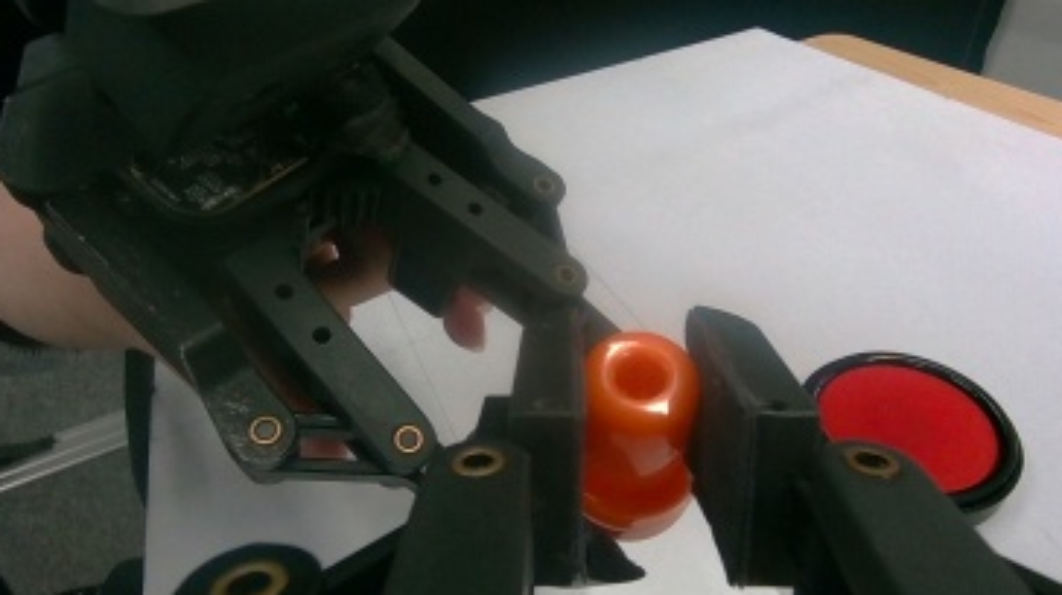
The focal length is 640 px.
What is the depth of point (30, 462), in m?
1.131
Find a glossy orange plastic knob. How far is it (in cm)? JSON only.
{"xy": [643, 389], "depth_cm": 9.4}
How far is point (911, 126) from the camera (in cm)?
40.2
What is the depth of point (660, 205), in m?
0.352
